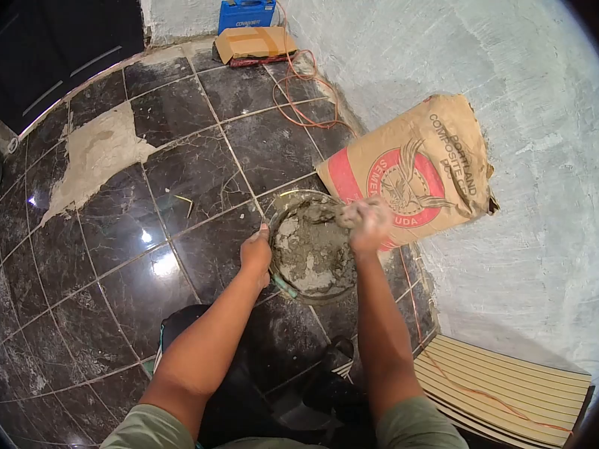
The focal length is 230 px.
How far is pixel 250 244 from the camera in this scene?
0.463m

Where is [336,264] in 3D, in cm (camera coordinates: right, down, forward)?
(10.4, 11.2, 63.3)

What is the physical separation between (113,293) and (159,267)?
0.657 feet

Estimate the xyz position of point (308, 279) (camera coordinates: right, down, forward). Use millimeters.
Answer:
(25, 145, 598)

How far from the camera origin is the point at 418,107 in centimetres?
51.2

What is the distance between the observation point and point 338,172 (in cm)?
71.7

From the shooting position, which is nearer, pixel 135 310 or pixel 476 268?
pixel 135 310

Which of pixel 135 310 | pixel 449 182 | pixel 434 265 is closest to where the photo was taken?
pixel 449 182

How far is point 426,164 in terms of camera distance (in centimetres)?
49.8

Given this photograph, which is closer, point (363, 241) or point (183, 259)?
point (363, 241)

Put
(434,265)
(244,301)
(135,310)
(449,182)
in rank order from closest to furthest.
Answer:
(244,301)
(449,182)
(135,310)
(434,265)

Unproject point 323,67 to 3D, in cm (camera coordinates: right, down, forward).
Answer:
(12.1, -73.2, 89.4)

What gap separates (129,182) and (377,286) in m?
0.790

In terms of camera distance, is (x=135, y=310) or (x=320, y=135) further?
(x=320, y=135)

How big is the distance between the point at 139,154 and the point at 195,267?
446mm

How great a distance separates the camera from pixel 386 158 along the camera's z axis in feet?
1.891

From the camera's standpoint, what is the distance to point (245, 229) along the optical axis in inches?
28.24

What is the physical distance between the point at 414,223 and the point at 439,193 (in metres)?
0.125

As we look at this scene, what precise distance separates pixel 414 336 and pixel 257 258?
910mm

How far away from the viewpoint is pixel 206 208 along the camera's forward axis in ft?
2.257

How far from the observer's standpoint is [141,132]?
2.105ft

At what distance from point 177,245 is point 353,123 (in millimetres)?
842

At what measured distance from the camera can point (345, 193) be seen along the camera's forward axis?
28.17 inches
